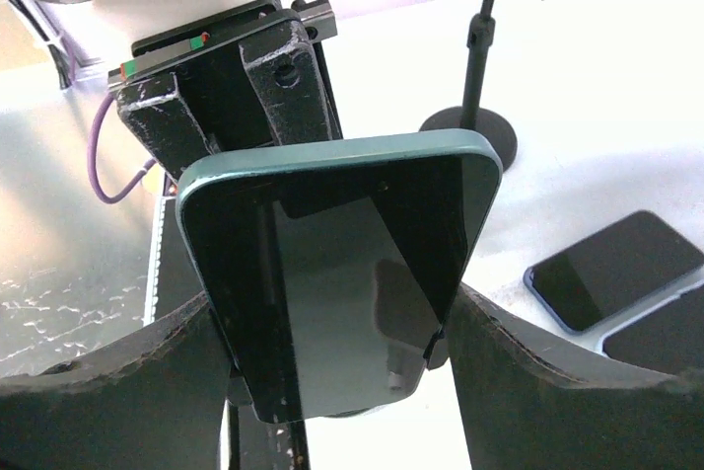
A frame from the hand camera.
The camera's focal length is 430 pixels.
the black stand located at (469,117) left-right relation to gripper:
right
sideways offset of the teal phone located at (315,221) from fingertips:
left: 0.005 m
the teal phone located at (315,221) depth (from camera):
0.092 m
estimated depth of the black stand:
0.454 m
